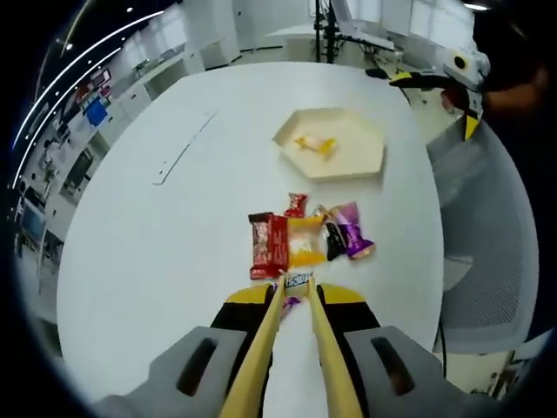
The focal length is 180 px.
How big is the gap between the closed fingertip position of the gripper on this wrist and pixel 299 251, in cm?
10.8

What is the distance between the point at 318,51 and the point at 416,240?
1.90m

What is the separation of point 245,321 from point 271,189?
0.830ft

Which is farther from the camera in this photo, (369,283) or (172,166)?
(172,166)

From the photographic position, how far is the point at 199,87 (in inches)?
24.08

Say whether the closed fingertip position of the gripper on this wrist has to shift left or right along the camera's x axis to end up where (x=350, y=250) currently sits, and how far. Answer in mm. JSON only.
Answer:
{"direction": "right", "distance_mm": 79}

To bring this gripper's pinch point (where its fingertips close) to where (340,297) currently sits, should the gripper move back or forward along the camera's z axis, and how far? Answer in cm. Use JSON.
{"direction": "back", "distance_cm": 3.9}

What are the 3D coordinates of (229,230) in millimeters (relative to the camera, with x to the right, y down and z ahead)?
(-99, 37, 275)

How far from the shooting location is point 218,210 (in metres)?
0.29

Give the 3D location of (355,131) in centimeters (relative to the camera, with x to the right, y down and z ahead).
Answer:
(13.6, -16.3, 36.0)

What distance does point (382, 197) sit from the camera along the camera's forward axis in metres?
0.28

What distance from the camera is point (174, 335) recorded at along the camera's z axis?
190mm

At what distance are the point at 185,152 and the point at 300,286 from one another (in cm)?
41.5

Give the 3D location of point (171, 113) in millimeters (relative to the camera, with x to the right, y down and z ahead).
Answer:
(-464, -353, 521)

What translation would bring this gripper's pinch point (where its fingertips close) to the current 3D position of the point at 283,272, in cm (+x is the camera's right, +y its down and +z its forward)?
(-1.0, 3.5, 10.5)

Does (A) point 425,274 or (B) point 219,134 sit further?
(B) point 219,134

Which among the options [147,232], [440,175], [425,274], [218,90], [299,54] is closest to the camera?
[425,274]

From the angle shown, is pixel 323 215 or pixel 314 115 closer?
pixel 323 215

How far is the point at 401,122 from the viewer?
38.6cm

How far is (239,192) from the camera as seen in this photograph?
1.013 feet

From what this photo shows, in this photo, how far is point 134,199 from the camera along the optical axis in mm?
328

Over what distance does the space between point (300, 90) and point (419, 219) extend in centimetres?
47.7

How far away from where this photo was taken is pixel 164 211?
303 millimetres

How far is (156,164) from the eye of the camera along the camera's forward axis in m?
0.38

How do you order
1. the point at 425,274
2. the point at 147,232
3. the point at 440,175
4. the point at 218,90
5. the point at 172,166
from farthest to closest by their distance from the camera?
the point at 218,90 → the point at 172,166 → the point at 440,175 → the point at 147,232 → the point at 425,274

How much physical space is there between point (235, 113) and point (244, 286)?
1.411 ft

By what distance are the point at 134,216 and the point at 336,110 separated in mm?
523
